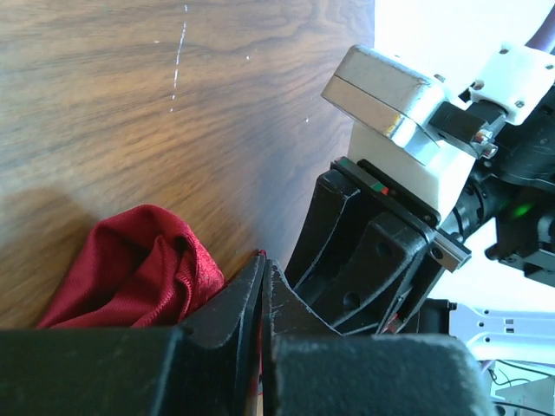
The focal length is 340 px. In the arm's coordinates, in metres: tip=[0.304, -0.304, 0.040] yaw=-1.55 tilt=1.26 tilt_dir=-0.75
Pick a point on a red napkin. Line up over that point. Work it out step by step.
Red napkin: at (143, 272)
Going straight down, the gripper lands at: (202, 258)
Gap right in the image ≈ -0.052 m
Gap up in the image ≈ 0.009 m, ignoring height (the point only appears below the landing spot because of the viewpoint)
Image right, in the arm's axes = (cos(yaw), sin(yaw)) = (cos(-1.55), sin(-1.55)) = (0.021, -1.000)
Image up, in the arm's axes = (-sin(yaw), cos(yaw)) = (1.000, 0.021)
Move = gap right × image right + gap up × image up = -0.052 × (0.021, -1.000) + 0.009 × (1.000, 0.021) = (0.008, 0.052) m
New position = tip + move = (0.304, -0.304) + (0.008, 0.052) = (0.312, -0.252) m
Length of the move = √(0.008² + 0.052²) = 0.053 m
Lined up before the move (within 0.02 m)? 0.053 ≥ 0.02, so no
